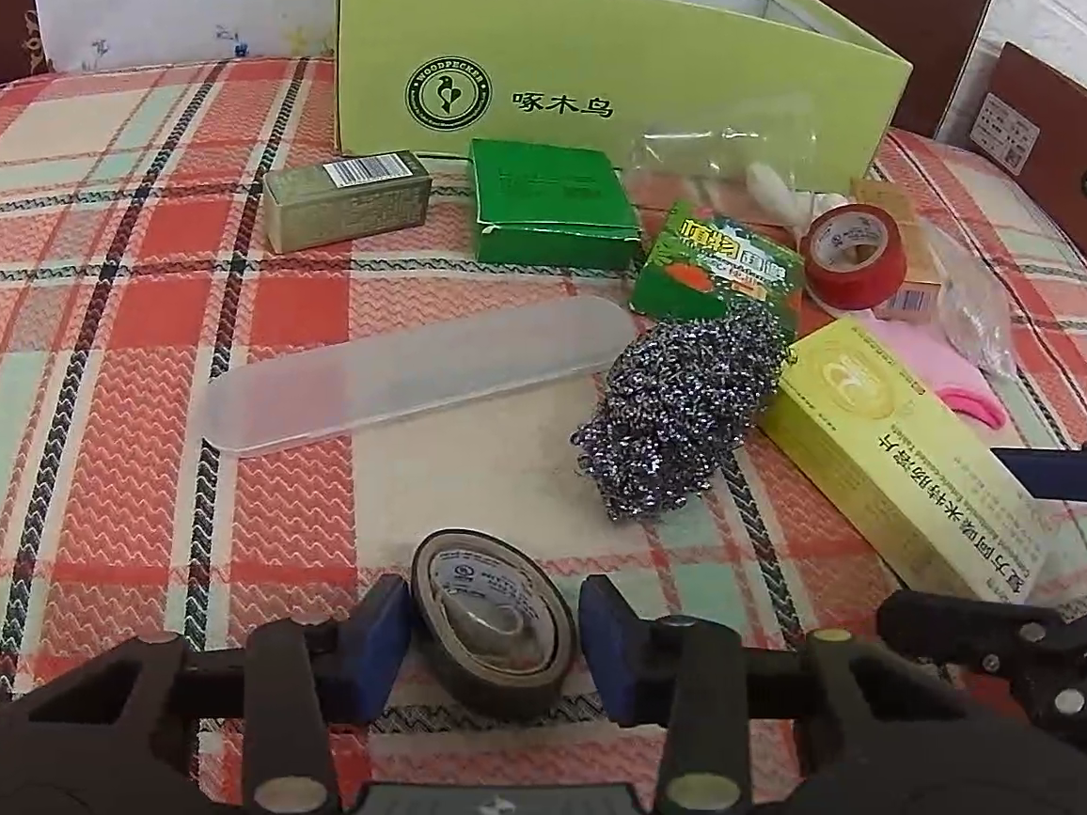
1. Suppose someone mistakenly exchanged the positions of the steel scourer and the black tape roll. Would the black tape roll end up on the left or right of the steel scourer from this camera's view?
Right
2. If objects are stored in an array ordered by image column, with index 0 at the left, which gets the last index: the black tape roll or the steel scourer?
The steel scourer
